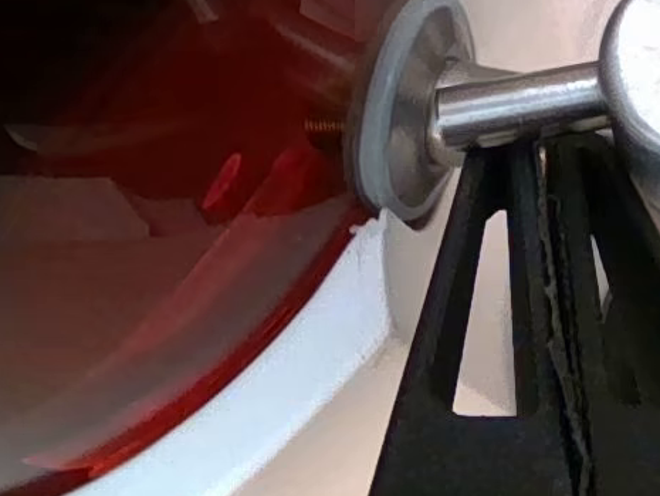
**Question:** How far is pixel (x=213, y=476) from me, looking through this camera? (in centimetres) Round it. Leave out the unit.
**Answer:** 13

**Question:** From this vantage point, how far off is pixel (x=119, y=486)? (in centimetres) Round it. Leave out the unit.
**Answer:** 13

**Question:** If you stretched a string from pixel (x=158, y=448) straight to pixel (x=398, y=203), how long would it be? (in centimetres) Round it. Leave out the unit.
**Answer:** 5

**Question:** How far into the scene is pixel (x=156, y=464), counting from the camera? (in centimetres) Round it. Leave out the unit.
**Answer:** 13

